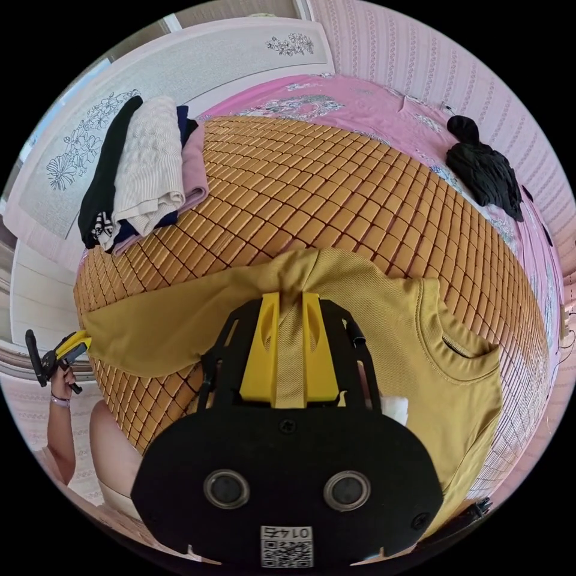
Q: Depth to the spot at pixel 420,298, please. (in centimetres)
A: ~17 cm
Q: Which is further off, the spot at pixel 254,235 or the spot at pixel 321,375?
A: the spot at pixel 254,235
Q: What's the length of the vector from the spot at pixel 254,235 to the spot at pixel 366,240 (centimetres)?
A: ~15 cm
